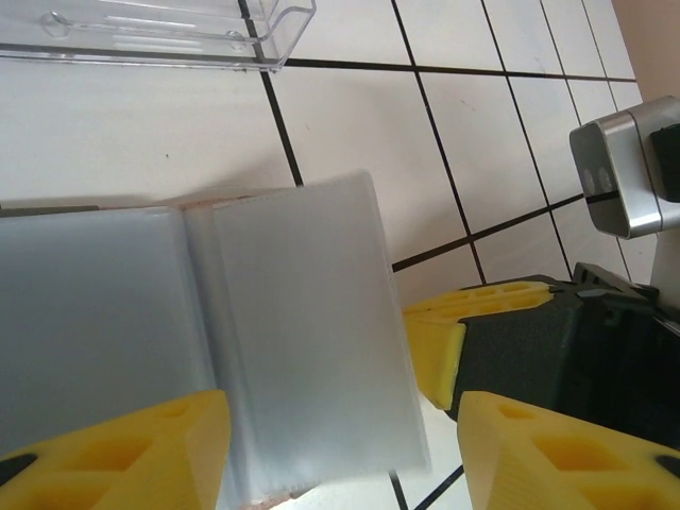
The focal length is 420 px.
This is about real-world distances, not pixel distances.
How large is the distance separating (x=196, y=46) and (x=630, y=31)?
54.8 centimetres

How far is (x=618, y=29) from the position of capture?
46.9 cm

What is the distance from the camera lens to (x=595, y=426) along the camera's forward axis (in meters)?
0.07

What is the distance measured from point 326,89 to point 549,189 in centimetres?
19.2

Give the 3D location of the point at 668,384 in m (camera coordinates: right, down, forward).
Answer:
(0.098, 0.038, 0.123)

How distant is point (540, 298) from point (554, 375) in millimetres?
28

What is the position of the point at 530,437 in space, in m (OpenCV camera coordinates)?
(0.032, 0.030, 0.069)

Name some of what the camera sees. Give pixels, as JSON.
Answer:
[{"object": "clear sleeve", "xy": [308, 340]}]

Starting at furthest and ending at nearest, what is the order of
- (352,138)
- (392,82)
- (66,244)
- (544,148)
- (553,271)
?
(544,148) → (553,271) → (392,82) → (352,138) → (66,244)

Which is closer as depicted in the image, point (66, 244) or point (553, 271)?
point (66, 244)

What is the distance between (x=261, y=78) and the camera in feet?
0.56

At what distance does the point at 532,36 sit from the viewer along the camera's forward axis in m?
0.33

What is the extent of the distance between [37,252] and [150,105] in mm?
63

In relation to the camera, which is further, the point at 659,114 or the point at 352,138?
the point at 352,138

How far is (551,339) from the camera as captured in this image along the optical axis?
0.442 feet

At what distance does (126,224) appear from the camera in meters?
0.12

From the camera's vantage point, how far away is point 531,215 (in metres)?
0.28

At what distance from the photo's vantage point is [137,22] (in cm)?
14.5
